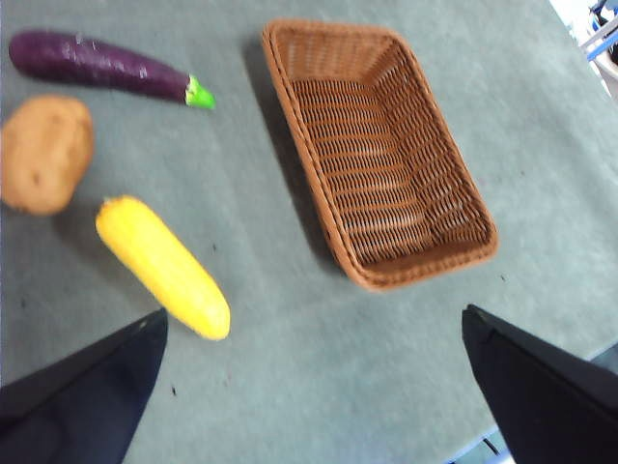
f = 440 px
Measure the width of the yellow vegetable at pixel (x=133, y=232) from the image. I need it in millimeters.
Approx. 40 millimeters
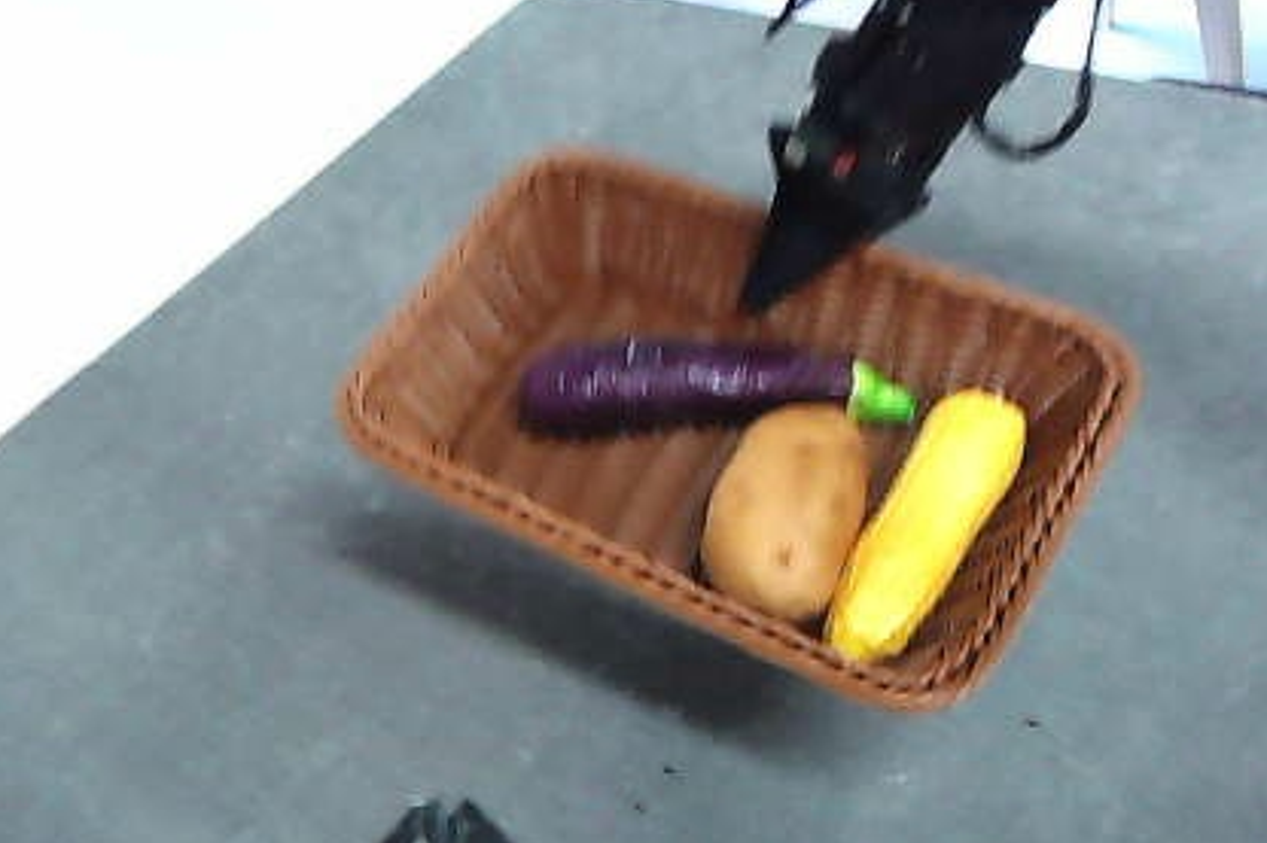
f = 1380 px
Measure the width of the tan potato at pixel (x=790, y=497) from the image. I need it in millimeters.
Approx. 64 millimeters
